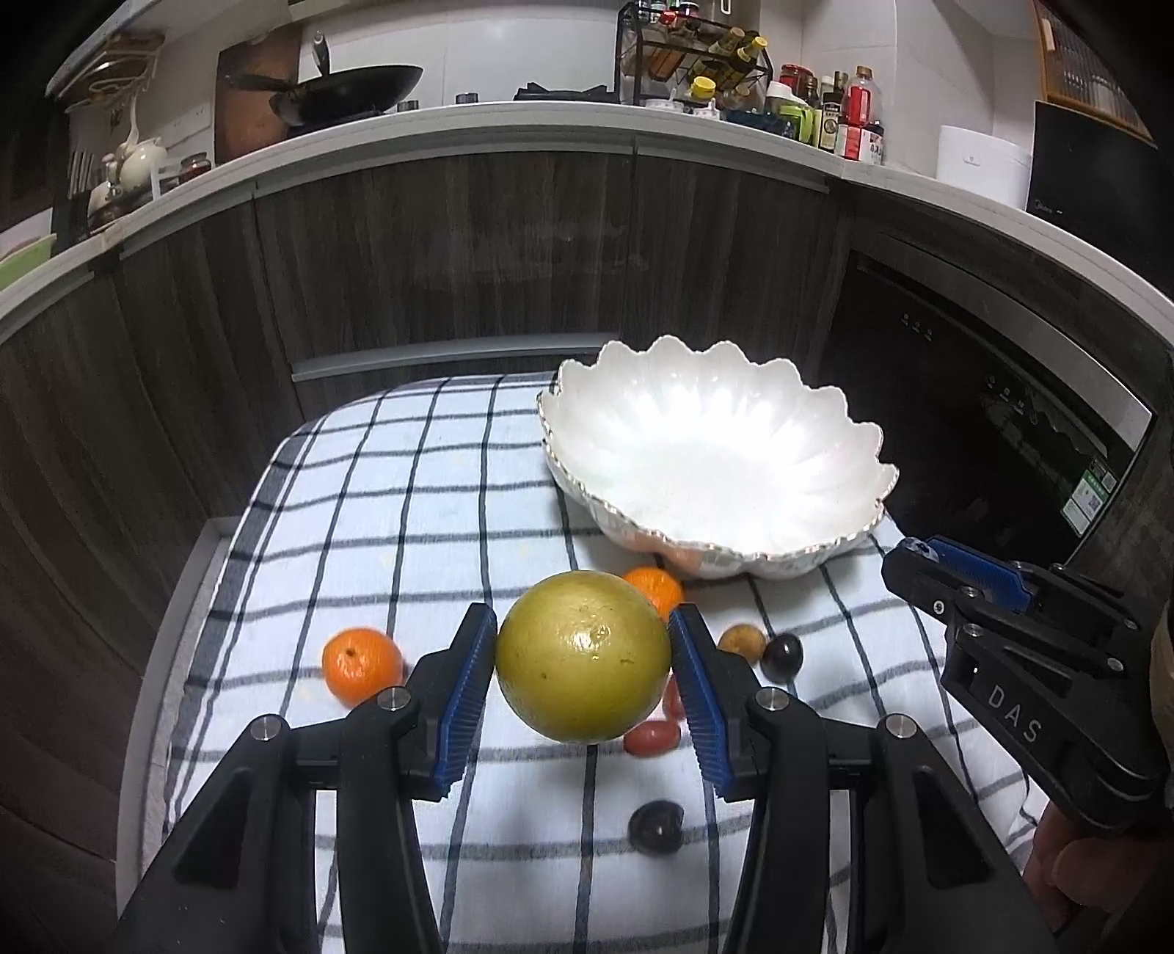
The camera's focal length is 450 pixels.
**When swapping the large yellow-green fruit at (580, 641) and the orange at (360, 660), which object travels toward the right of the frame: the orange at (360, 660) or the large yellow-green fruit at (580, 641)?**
the orange

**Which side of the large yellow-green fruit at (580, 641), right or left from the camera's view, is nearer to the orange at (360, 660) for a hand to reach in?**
left

